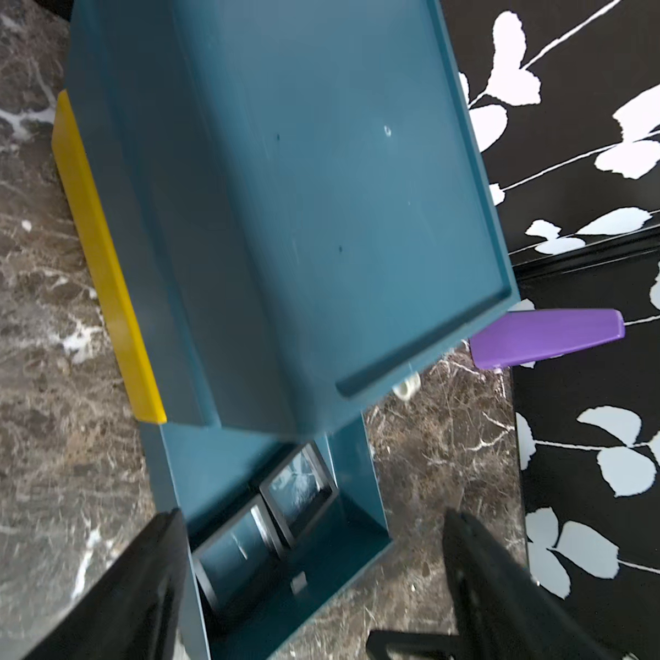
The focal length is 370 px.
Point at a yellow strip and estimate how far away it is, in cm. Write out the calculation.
Position in the image: (72, 166)
Opposite edges: (56, 111), (152, 422)
Span in pixels = sqrt((152 - 56)^2 + (422 - 111)^2) = 325 px
Actual span ≈ 19.8 cm
Depth = focal length * actual span / span in pixels = 370 * 19.8 / 325 = 22.5 cm
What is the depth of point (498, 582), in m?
0.070
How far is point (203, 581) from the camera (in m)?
0.293
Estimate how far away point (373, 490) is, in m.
0.361
